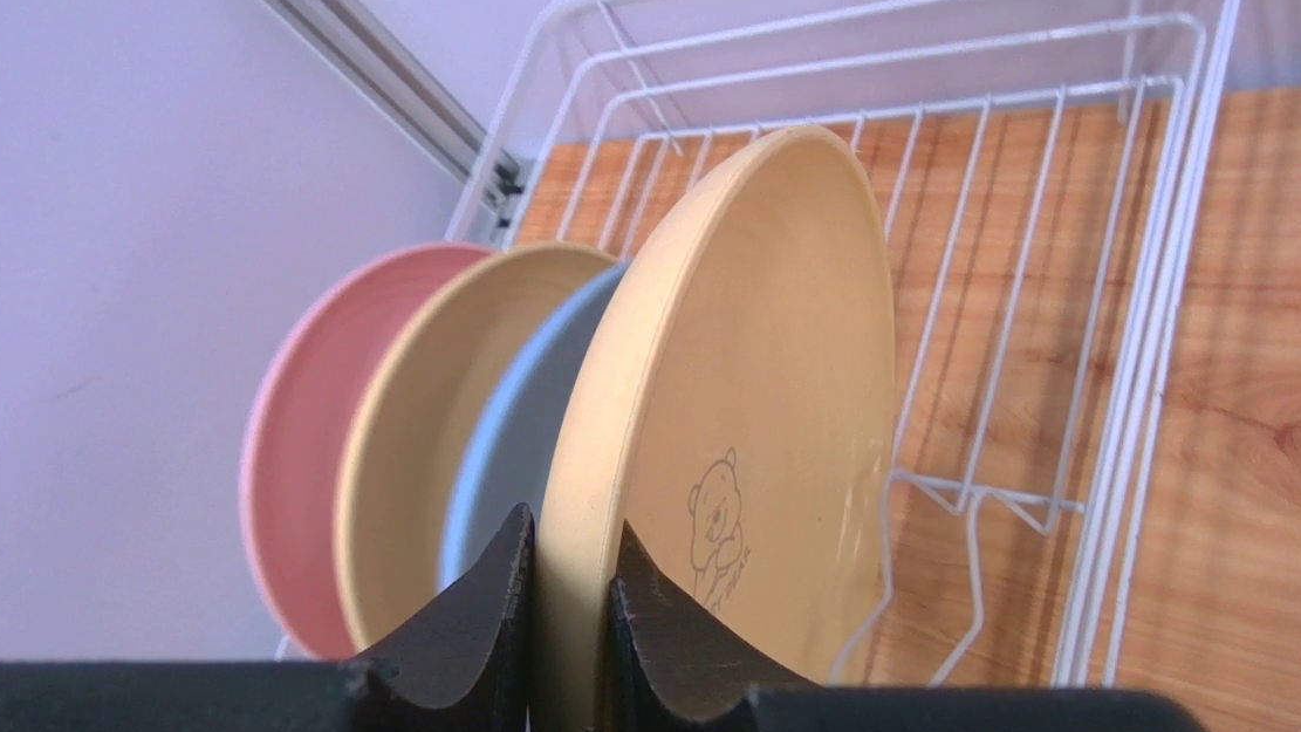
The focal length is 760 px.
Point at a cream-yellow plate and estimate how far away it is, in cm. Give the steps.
Location: (451, 354)
Edges: (341, 599), (533, 246)
Span in the image = √((533 - 341)² + (599 - 246)²) = 402 px
Physical span ≈ 14.1 cm
Distance from the camera = focal length × physical span / span in the image = 760 × 14.1 / 402 = 26.7 cm
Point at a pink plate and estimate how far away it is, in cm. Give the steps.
Location: (342, 336)
Edges: (276, 615), (399, 252)
Span in the image = √((399 - 276)² + (615 - 252)²) = 383 px
Physical span ≈ 15.2 cm
Distance from the camera = focal length × physical span / span in the image = 760 × 15.2 / 383 = 30.2 cm
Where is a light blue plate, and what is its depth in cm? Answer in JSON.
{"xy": [508, 456], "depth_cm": 21.8}
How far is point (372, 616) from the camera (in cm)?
24.1
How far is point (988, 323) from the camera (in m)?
0.342
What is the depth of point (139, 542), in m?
0.456
